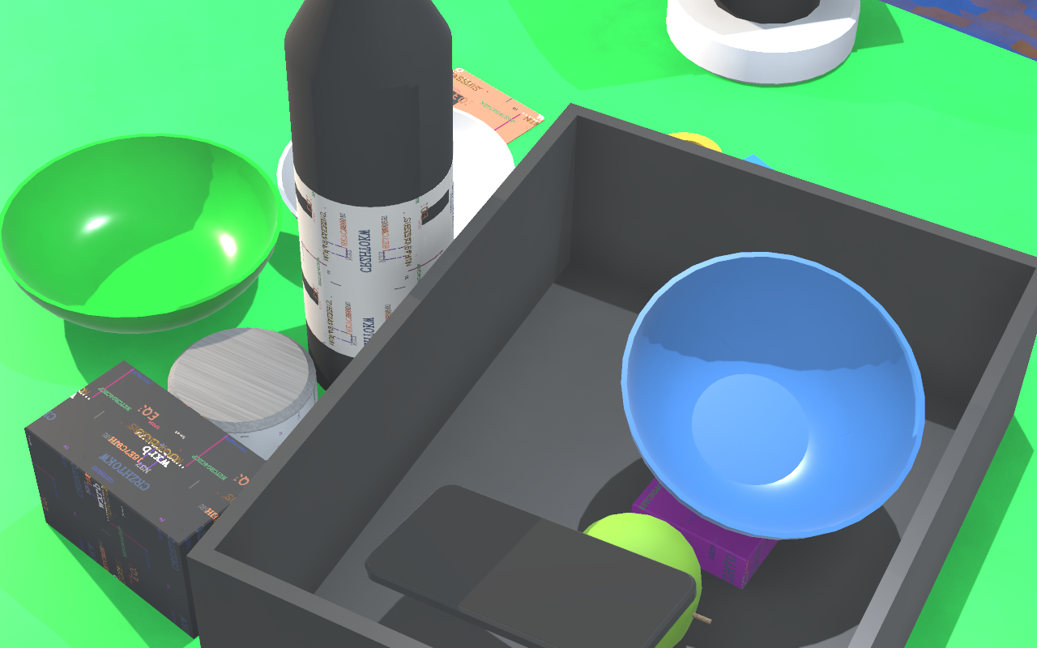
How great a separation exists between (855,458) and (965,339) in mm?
116

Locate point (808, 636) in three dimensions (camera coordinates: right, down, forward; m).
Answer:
(0.154, 0.165, 1.009)

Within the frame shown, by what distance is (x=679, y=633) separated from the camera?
964mm

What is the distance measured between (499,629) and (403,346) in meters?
0.181

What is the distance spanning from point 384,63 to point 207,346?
0.236 metres

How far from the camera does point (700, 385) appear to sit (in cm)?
106.6

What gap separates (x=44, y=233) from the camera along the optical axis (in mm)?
1204

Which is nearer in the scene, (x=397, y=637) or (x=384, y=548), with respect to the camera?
(x=397, y=637)

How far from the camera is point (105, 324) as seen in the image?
3.670ft

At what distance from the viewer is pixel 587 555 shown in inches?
37.05

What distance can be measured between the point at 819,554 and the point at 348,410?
0.901ft

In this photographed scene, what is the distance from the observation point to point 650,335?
1.036 meters

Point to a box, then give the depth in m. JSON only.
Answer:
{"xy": [137, 482], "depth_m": 0.979}

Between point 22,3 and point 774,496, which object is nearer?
point 774,496

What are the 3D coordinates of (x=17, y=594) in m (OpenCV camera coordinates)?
(-0.269, 0.145, 1.023)

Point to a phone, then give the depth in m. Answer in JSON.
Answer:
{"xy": [528, 575], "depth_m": 0.933}

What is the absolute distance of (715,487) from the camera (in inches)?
40.94

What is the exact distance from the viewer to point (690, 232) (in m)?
1.155

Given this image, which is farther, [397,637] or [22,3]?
[22,3]
